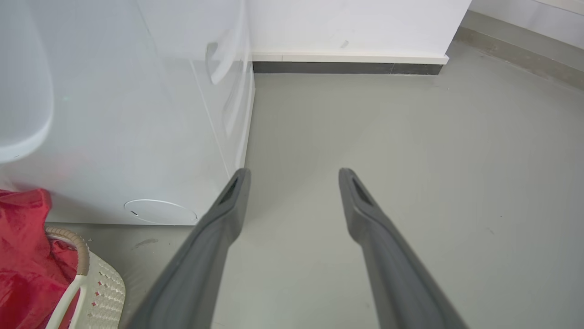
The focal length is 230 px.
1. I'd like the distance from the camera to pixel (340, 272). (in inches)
16.6 inches.
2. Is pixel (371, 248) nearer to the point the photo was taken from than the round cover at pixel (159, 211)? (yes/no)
Yes.
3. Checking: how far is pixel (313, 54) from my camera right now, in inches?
30.3 inches.
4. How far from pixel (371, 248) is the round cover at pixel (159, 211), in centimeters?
40.6 centimeters.
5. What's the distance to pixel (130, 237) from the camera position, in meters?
0.451 meters.
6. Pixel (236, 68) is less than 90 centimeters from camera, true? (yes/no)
Yes.
